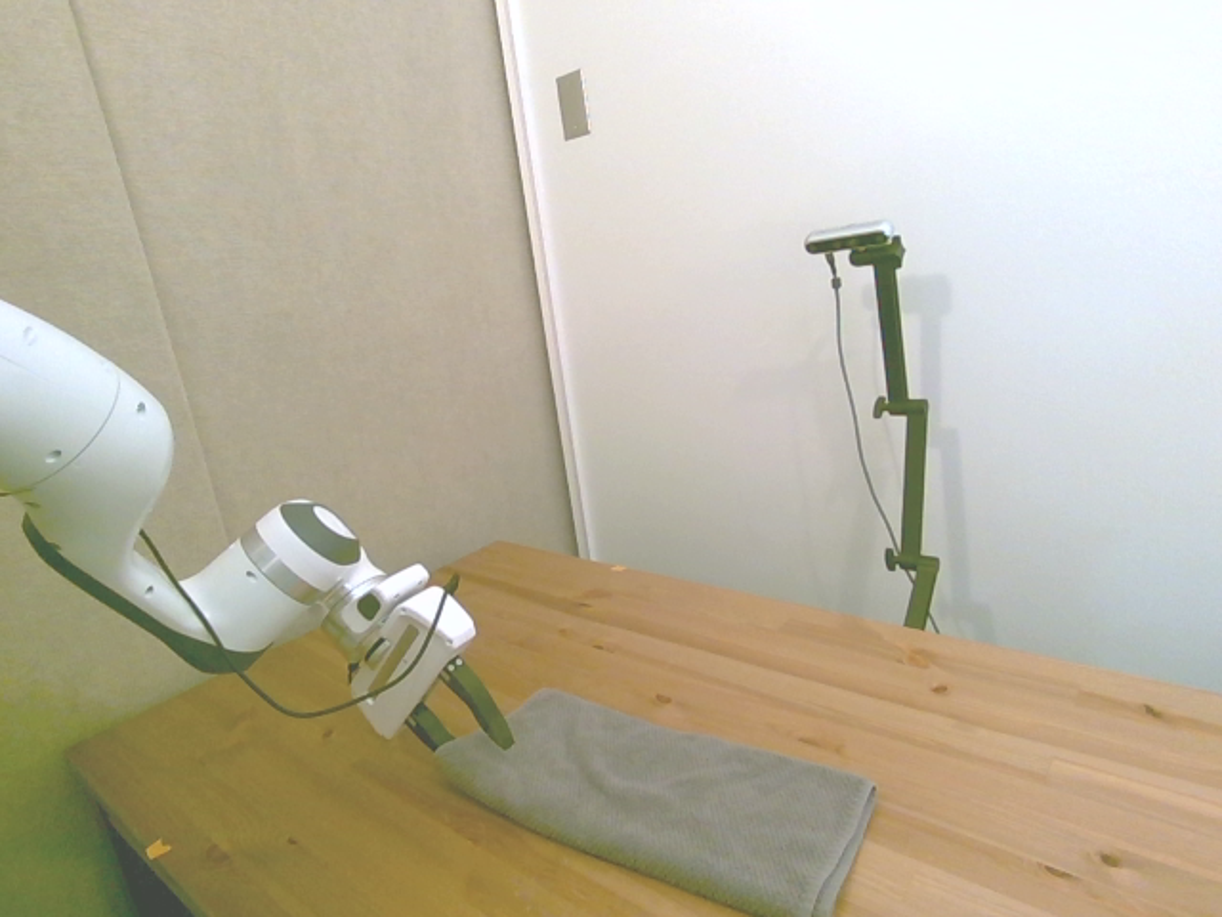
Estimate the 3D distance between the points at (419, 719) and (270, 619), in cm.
19.6
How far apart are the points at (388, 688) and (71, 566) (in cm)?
32.9
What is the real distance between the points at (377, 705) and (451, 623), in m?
0.167
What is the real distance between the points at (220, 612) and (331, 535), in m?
0.115
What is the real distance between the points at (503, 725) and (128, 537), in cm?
37.3
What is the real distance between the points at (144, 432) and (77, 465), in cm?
4.7
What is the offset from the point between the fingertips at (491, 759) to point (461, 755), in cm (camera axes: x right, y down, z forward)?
-3.7, 0.7, 2.8
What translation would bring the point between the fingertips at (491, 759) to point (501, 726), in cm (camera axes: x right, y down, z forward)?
1.3, -4.2, -2.4
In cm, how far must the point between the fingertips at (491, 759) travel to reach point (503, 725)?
5.0
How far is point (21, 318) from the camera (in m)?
0.474
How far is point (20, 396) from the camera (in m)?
0.462
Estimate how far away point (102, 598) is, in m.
0.601
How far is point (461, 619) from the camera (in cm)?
74.5
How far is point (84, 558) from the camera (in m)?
0.566
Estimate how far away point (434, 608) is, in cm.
74.1
